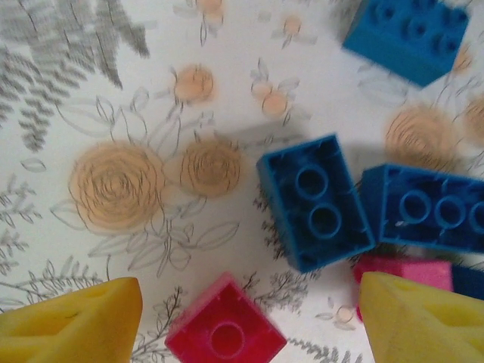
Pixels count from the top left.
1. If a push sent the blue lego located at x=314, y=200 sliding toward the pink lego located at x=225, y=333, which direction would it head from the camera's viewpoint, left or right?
Left
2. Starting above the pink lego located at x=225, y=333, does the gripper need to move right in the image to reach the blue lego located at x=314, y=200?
Yes
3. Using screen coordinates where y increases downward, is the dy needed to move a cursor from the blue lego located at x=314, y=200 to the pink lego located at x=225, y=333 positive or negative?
Positive
